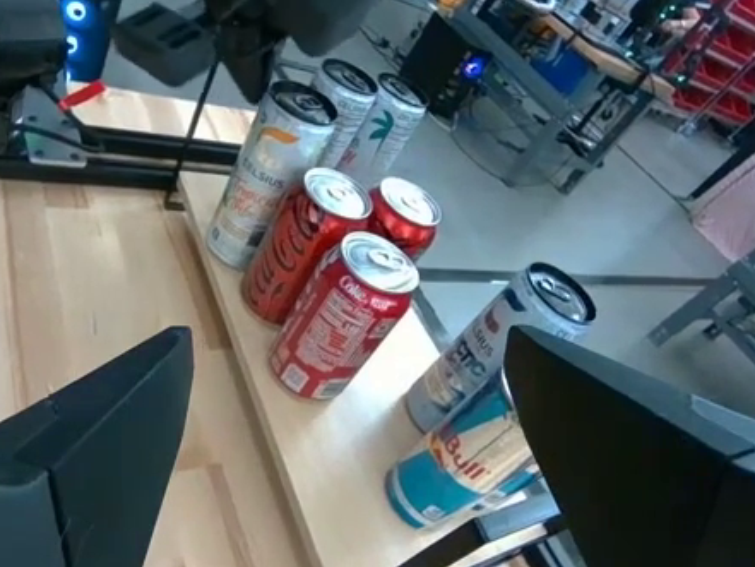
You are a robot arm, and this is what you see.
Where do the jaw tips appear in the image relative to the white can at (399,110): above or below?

Below.

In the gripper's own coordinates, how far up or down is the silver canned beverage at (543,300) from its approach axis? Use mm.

Down: 95 millimetres.

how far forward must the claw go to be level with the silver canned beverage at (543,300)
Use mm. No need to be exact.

Approx. 229 millimetres.

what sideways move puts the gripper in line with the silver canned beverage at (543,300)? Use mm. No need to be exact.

Right: 139 millimetres.

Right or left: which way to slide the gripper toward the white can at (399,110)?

Right.

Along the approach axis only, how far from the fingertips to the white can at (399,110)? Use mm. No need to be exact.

Approx. 417 millimetres.

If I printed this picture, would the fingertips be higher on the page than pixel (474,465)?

Yes.

